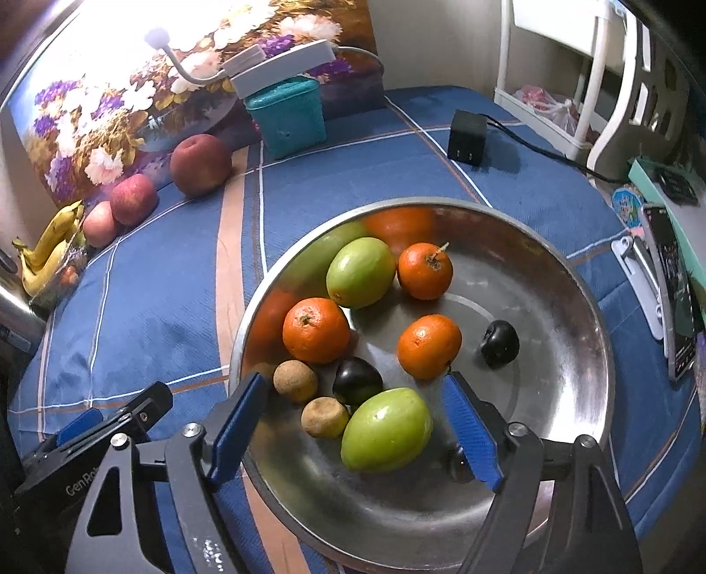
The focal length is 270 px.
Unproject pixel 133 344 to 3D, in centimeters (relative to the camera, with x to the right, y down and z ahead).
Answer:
(-20.9, 3.9, 19.5)

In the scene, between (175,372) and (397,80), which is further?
(397,80)

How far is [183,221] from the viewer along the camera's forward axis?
25.6 centimetres

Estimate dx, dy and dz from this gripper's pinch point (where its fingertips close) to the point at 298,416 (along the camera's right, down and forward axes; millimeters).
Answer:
(-33, 32, 23)

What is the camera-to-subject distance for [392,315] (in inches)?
6.96

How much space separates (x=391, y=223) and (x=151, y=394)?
19.0 centimetres

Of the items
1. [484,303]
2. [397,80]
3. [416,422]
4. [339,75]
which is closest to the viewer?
[416,422]

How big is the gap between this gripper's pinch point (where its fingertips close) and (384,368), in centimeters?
3.8

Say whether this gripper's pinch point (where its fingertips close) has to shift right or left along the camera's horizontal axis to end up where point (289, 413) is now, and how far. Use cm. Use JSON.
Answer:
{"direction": "left", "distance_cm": 3.9}

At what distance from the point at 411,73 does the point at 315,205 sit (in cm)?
35.4

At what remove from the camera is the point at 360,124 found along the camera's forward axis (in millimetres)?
297

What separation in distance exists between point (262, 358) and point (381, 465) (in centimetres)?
9.1

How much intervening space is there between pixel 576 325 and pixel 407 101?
38.2cm

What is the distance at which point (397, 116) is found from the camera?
0.983 ft

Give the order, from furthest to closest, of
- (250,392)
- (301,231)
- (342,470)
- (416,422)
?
(301,231) > (342,470) > (416,422) > (250,392)

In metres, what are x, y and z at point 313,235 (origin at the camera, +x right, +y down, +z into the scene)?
(-0.026, -0.045, 0.174)

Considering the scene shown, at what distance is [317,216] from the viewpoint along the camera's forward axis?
8.77 inches

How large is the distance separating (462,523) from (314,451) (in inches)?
3.91

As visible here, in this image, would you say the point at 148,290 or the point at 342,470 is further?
the point at 148,290

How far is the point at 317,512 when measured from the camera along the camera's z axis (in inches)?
4.34

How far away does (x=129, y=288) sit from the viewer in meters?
0.227

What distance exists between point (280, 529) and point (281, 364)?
11.0 cm

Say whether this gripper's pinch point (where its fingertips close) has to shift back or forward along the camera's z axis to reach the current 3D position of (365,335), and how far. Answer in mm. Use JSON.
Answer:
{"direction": "forward", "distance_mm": 43}

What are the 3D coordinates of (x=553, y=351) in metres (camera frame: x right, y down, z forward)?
(0.136, 0.032, 0.144)

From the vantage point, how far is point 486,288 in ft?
0.573

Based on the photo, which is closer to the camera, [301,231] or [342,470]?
[342,470]

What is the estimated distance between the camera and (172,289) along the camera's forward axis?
0.212m
